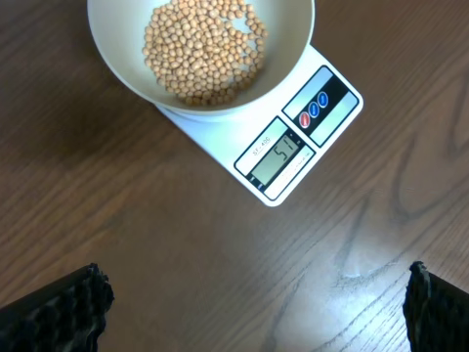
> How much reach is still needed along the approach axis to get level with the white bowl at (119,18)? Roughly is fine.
approx. 0.21 m
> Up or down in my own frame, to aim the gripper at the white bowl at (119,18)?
up
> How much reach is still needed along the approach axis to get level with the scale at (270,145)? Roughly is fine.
approx. 0.23 m
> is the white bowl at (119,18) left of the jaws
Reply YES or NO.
YES
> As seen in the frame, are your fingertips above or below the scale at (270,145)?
below
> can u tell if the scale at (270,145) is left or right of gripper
right
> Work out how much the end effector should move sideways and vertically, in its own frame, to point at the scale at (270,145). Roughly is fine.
right by 0.01 m; down by 0.04 m
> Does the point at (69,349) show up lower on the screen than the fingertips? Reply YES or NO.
YES
